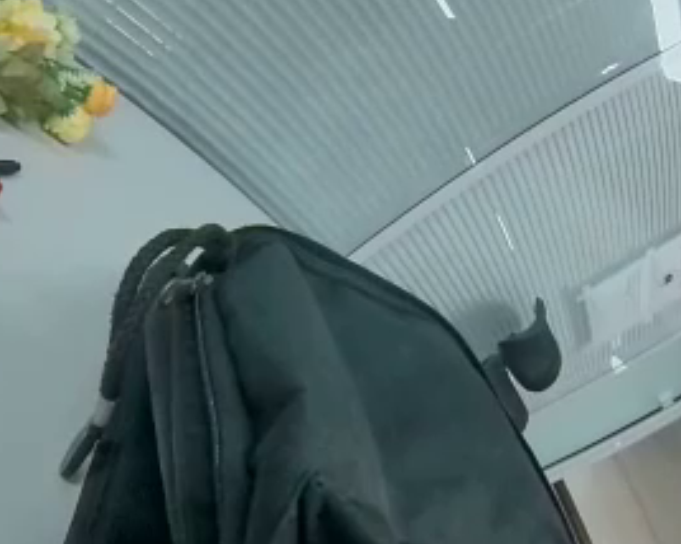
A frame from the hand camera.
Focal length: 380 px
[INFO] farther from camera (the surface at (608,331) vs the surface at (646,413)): The surface at (646,413).
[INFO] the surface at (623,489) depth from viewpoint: 166.0 inches.
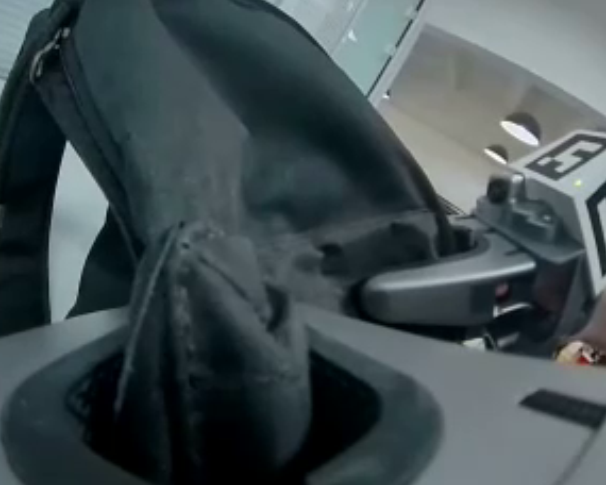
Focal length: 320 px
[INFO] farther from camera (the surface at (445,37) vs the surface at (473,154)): The surface at (473,154).
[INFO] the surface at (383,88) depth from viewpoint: 91.2 inches.
